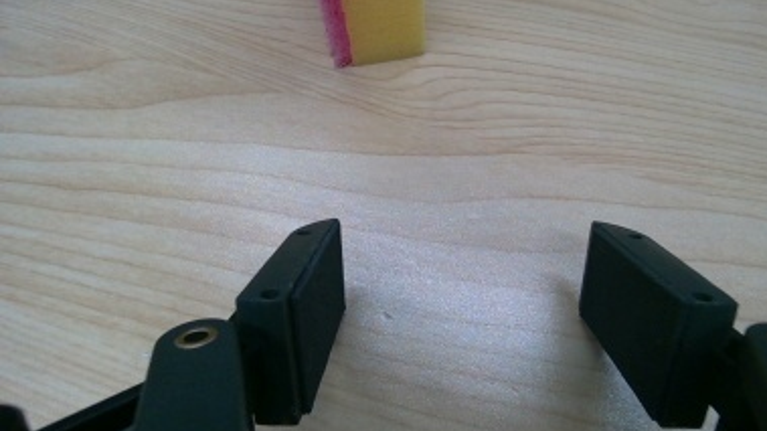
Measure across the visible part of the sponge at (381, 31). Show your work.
Physical size ≈ 3.1 cm
Edge pixels: (326, 31), (423, 31)
Apparent size = 423 - 326 = 97 px
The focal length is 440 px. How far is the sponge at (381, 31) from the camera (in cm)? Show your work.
Distance from the camera = focal length × physical size / apparent size = 440 × 3.1 / 97 = 14.1 cm
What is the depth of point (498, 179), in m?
0.128
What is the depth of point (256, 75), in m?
0.147
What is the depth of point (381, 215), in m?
0.121
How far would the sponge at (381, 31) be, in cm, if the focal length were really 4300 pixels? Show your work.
Distance from the camera = focal length × physical size / apparent size = 4300 × 3.1 / 97 = 137.4 cm
